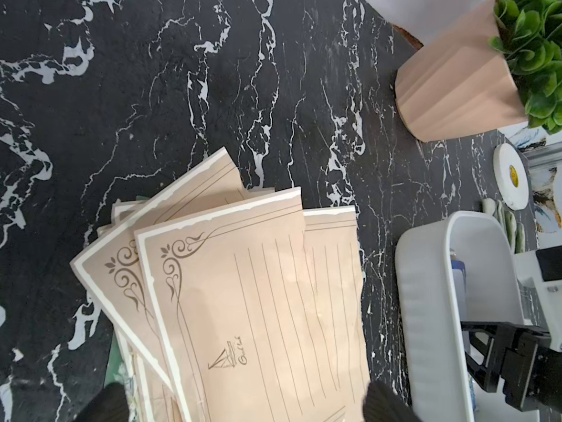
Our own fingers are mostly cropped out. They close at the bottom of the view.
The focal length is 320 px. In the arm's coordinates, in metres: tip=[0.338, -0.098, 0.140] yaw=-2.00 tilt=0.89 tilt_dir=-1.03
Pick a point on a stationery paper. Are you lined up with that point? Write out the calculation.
Stationery paper: at (224, 258)
Where the gripper would land if it went straight down: (137, 351)
Gap right in the image ≈ 0.051 m
Gap up in the image ≈ 0.051 m
Image right, in the arm's axes = (cos(yaw), sin(yaw)) = (cos(-2.00), sin(-2.00)) = (-0.416, -0.909)
Image up, in the arm's axes = (-sin(yaw), cos(yaw)) = (0.909, -0.416)
Move = gap right × image right + gap up × image up = 0.051 × (-0.416, -0.909) + 0.051 × (0.909, -0.416) = (0.025, -0.068) m
Goal = tip + move = (0.338, -0.098) + (0.025, -0.068) = (0.363, -0.166) m
Distance to move = √(0.025² + (-0.068)²) = 0.072 m
Lined up (within 0.02 m)? 0.072 ≥ 0.02, so no
